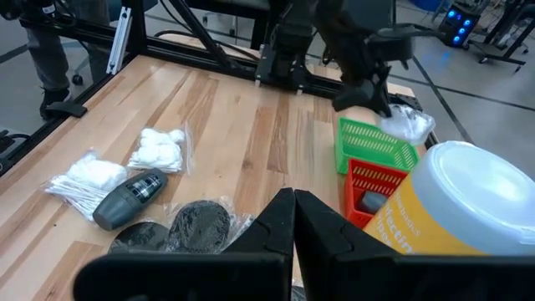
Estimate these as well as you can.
1. For a time-of-flight sensor at the lens, would the white lid or the dark disc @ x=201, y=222 return its echo later? Answer the white lid or the dark disc.
The dark disc.
2. If you stood beside the camera facing the same way as the lens, which side is the red basket @ x=374, y=178 on, right or left?
Right.
3. Looking from the camera, where would a wedge on the dark disc stop it from drifting sideways into the white lid, right or left?
Right.
4. If you swept your gaze across the photo from one side edge to the other, which edge, right or left, should you start from to reach the white lid as late as possible?
Left.
5. Which side should I shove the red basket @ x=374, y=178 from, right or left, so it slides out of the frame across the closer side edge?
Left.
